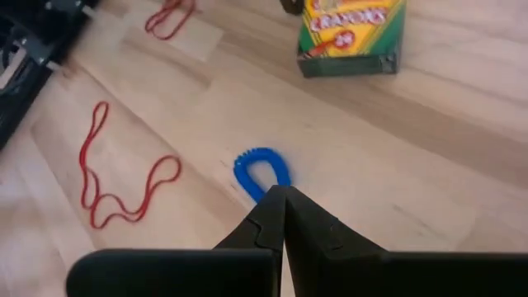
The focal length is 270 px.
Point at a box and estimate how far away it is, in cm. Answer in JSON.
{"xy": [351, 36], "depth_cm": 19.0}
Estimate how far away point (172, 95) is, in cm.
29.9
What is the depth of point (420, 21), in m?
0.199
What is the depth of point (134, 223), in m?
0.270
